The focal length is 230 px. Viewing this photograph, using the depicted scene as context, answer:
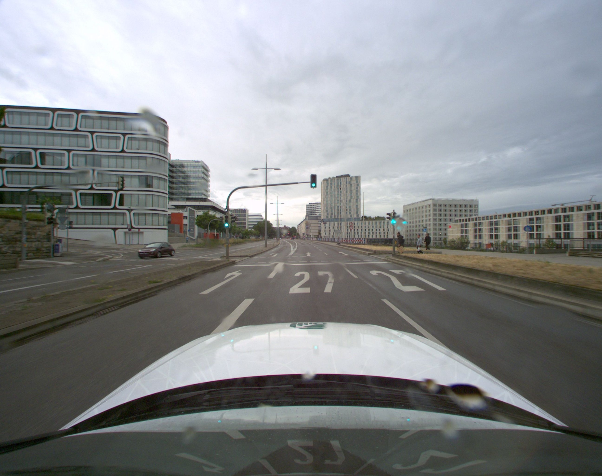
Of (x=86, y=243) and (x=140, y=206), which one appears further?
(x=140, y=206)

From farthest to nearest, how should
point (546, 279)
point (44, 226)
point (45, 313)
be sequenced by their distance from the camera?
point (44, 226)
point (546, 279)
point (45, 313)

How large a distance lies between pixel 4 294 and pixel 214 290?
22.1 ft

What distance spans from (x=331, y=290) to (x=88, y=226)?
53502 mm

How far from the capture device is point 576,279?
5108 millimetres

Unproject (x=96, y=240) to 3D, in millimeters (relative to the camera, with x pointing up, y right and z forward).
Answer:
(-765, -38449, 41381)

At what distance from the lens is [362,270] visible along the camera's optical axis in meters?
10.1

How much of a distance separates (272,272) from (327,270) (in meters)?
2.47

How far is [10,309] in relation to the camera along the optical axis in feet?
14.9

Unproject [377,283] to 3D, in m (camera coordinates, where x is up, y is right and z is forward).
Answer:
(-1.48, 2.30, 7.16)

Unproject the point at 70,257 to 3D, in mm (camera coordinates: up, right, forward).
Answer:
(-1755, -20095, 19309)

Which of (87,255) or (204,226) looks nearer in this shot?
(87,255)

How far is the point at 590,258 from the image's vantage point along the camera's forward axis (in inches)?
557

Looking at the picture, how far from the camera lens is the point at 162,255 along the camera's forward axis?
70.6ft

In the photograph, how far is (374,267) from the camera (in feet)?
35.8

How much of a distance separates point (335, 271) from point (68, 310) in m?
8.23

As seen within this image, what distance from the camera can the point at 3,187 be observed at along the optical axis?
4012cm

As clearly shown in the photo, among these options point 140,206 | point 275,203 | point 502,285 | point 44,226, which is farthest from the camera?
point 275,203

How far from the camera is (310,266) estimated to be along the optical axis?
461 inches

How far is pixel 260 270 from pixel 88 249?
30.3 meters

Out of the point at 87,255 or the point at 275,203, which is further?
the point at 275,203

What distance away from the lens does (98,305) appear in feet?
16.4

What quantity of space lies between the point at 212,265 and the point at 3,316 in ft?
26.0
